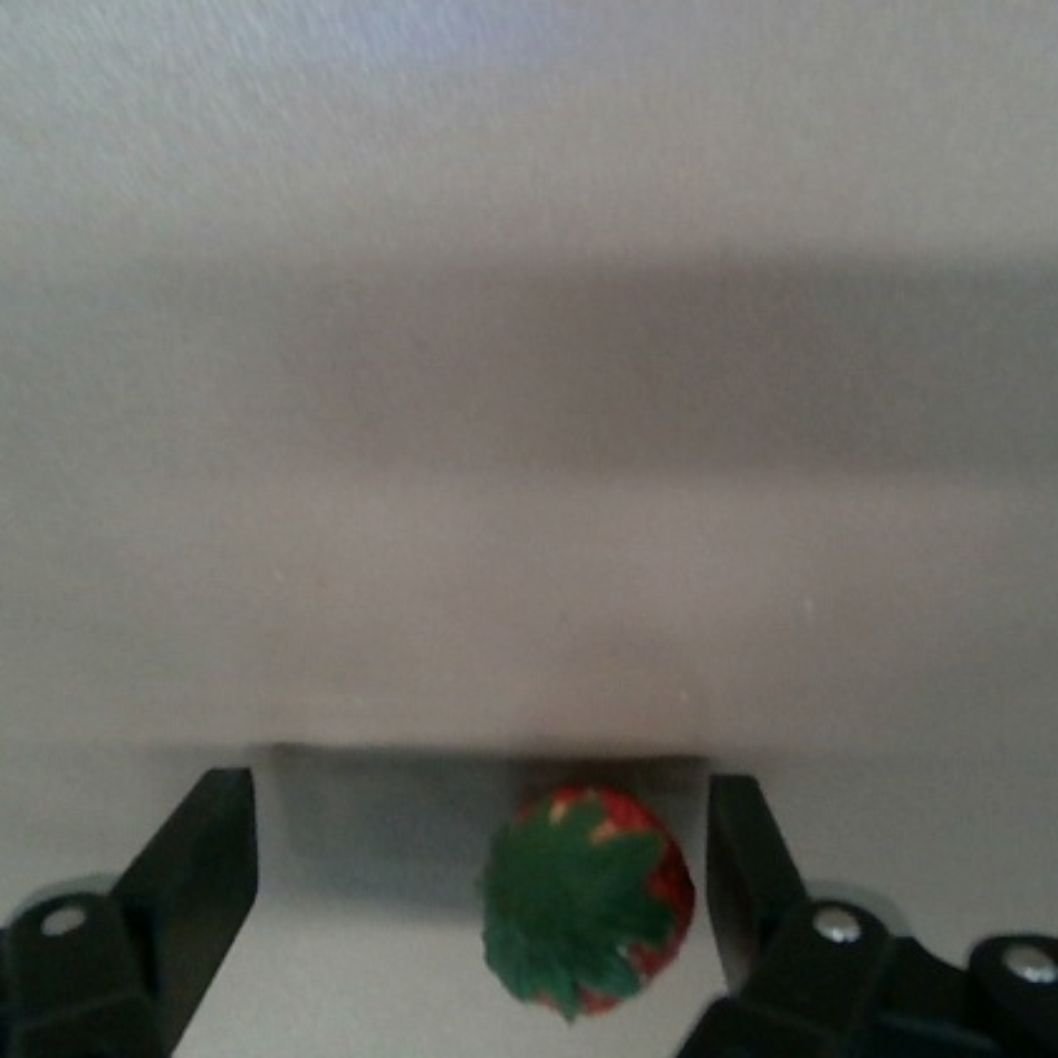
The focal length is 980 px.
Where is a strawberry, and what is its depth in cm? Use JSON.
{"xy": [584, 882], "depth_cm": 13.4}
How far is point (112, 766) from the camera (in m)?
0.158
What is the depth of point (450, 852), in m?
0.160
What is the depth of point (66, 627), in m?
0.152
